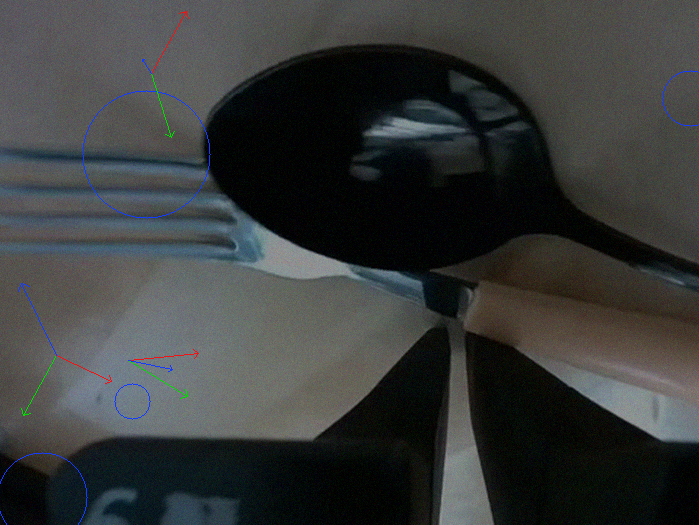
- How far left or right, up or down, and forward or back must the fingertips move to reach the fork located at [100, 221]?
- Left: 7.5 cm, up: 3.1 cm, back: 0.2 cm
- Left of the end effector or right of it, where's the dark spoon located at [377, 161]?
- Left
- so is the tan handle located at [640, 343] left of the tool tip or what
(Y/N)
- N
